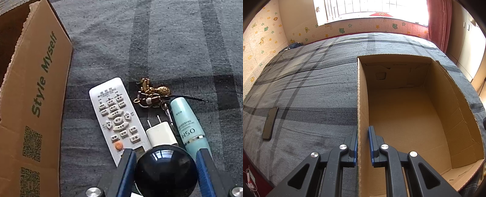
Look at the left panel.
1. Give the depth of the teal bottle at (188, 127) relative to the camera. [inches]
Depth: 8.2 inches.
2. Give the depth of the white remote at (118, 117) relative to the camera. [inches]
Depth: 9.5 inches.
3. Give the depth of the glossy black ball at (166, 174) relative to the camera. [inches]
Depth: 3.9 inches.
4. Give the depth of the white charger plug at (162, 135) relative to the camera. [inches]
Depth: 8.4 inches.
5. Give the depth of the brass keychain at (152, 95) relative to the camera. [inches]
Depth: 10.1 inches.
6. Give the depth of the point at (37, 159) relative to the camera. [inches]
Depth: 8.0 inches.
